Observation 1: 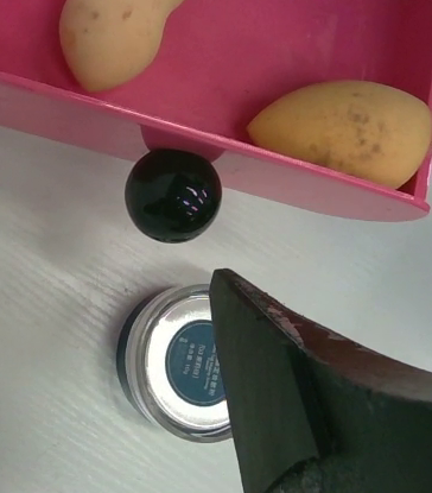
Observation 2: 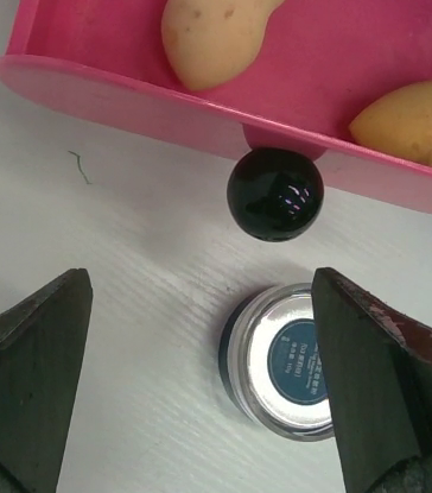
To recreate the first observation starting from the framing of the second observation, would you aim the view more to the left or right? right
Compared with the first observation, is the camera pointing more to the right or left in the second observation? left
